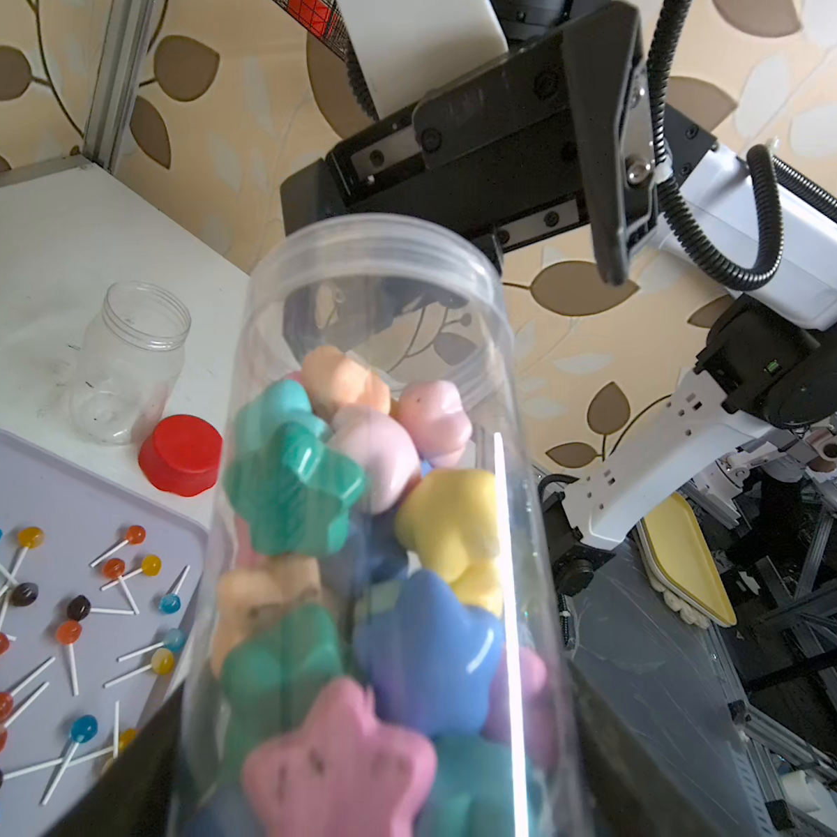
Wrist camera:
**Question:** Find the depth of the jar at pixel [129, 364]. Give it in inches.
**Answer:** about 14.3 in

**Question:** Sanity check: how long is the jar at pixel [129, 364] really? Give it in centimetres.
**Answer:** about 13.9 cm

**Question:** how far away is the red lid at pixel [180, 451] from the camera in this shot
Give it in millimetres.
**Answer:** about 422 mm

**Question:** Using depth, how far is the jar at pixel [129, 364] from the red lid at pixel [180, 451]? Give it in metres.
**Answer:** about 0.090 m

